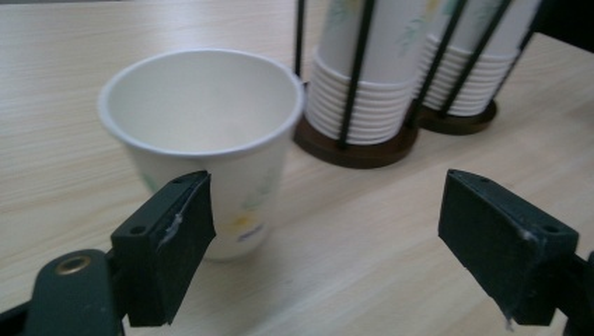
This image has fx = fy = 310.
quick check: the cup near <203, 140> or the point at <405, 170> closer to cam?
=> It looks like the cup near <203, 140> is nearer.
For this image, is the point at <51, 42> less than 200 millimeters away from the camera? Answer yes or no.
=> No.
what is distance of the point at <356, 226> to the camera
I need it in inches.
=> The point at <356, 226> sits about 6.9 inches away.
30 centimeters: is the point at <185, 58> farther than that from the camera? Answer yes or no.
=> No.
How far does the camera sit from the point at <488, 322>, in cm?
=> Its depth is about 14.3 centimeters.
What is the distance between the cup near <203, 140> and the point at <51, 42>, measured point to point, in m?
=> The distance is about 0.253 meters.
